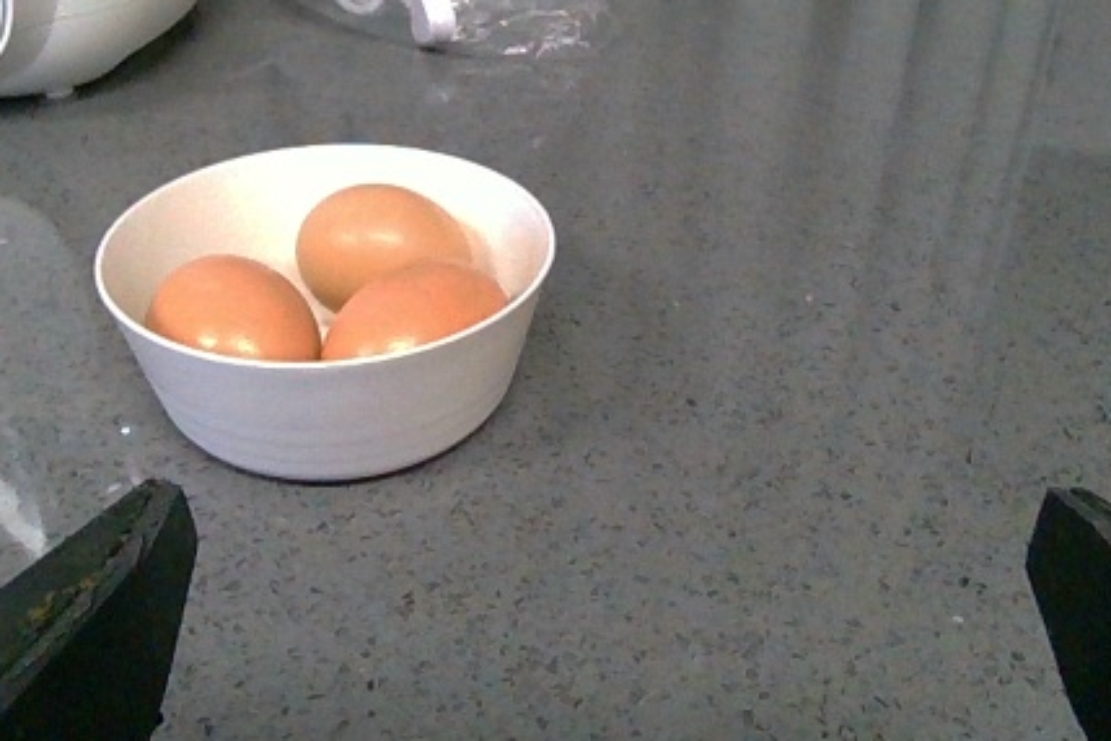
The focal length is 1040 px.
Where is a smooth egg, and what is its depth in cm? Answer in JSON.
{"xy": [229, 307], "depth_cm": 25.5}
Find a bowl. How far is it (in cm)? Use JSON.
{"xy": [379, 413], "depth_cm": 23.7}
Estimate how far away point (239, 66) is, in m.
0.531
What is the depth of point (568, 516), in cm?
25.2
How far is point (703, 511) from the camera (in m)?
0.254
